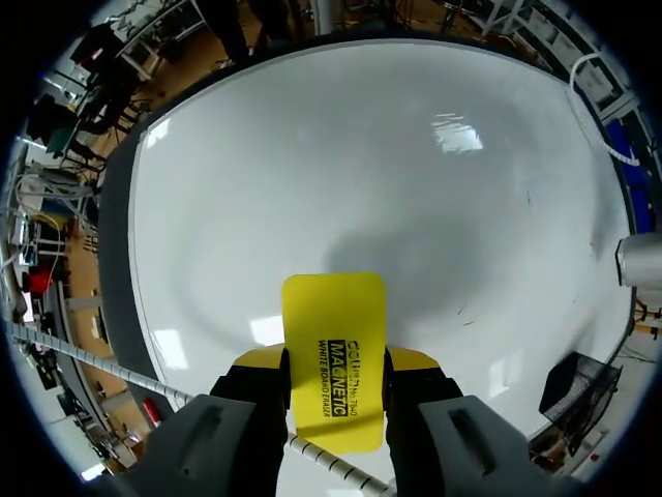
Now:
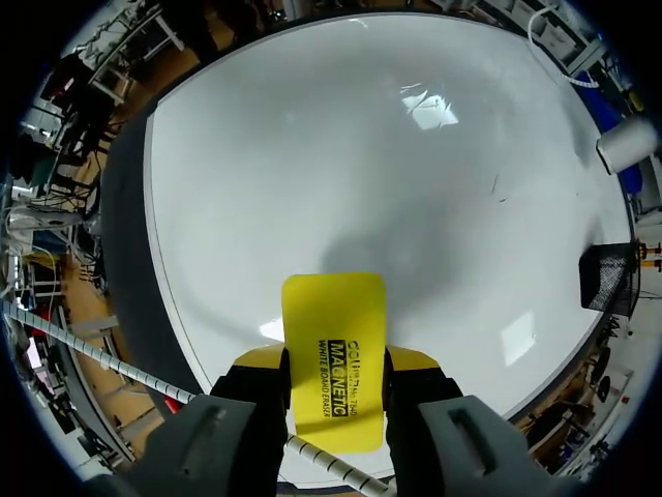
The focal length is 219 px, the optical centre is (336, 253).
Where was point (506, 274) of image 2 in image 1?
hidden
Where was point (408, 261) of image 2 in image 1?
hidden
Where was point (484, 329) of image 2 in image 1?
hidden
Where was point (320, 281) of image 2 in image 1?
moved
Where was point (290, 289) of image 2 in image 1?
moved
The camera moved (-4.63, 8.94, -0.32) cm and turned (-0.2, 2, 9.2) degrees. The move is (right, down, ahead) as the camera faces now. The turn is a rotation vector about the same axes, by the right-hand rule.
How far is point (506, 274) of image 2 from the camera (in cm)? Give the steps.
In image 1: hidden, so can't triangulate
Depth by eye ≈ 15.4 cm
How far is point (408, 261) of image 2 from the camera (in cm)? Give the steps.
In image 1: hidden, so can't triangulate
Depth by eye ≈ 16.1 cm
